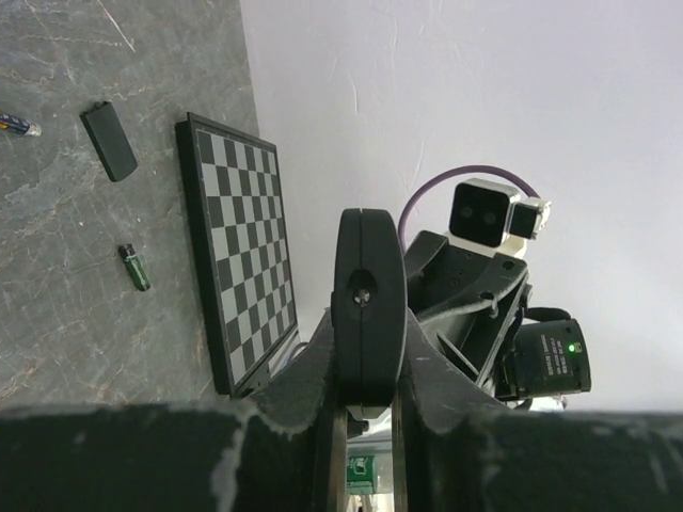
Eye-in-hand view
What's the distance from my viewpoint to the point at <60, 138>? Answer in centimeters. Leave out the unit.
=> 33.4
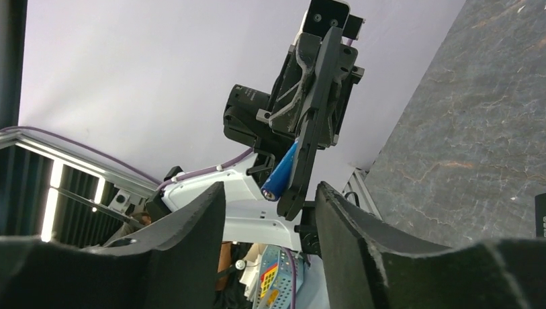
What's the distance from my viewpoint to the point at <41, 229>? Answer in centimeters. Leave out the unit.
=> 266.6
